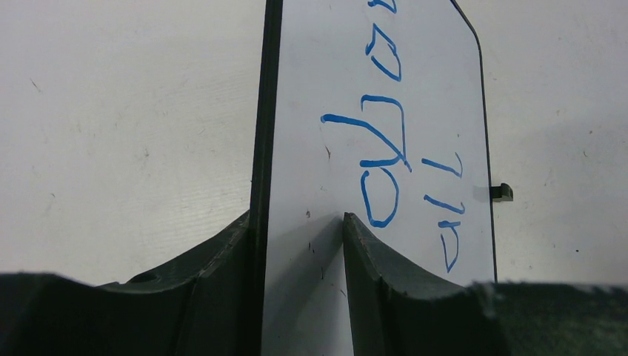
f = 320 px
* **the point at [470, 203] depth from viewpoint:** 29.2 centimeters
* **measured depth of the point at [382, 222]:** 17.6 centimeters
* **measured distance the point at [382, 222] to the point at [470, 203]:** 15.8 centimeters
* **depth reading for the point at [100, 33]:** 34.1 centimeters
* **distance camera to the point at [587, 187]:** 36.6 centimeters
